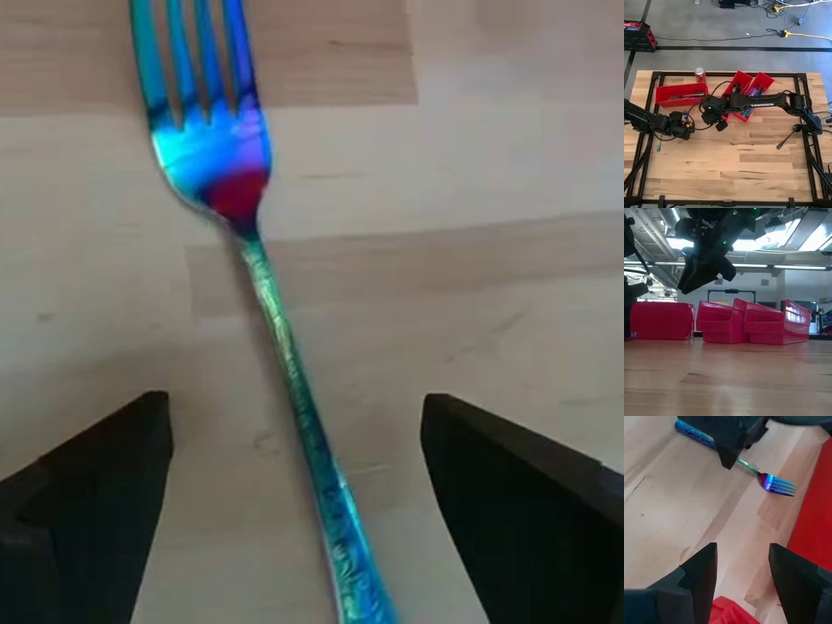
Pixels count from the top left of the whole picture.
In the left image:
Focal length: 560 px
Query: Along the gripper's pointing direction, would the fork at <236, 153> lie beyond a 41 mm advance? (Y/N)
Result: N
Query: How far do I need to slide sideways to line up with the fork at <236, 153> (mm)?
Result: left: 9 mm
